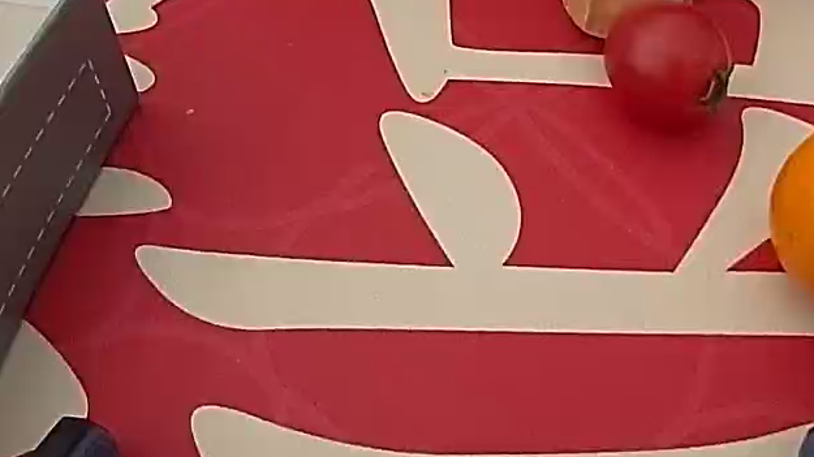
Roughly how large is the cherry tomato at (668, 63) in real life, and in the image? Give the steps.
Physical span ~ 2.4 cm
Opposite edges: (639, 5), (699, 124)
Apparent span = sqrt((699 - 639)**2 + (124 - 5)**2) = 133 px
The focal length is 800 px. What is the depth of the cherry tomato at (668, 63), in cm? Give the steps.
Distance from the camera = focal length * physical span / apparent span = 800 * 2.4 / 133 = 14.4 cm
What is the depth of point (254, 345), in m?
0.12
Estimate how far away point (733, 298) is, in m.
0.13
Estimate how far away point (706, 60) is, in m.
0.14
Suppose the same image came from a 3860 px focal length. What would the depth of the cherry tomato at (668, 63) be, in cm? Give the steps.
Distance from the camera = focal length * physical span / apparent span = 3860 * 2.4 / 133 = 69.7 cm
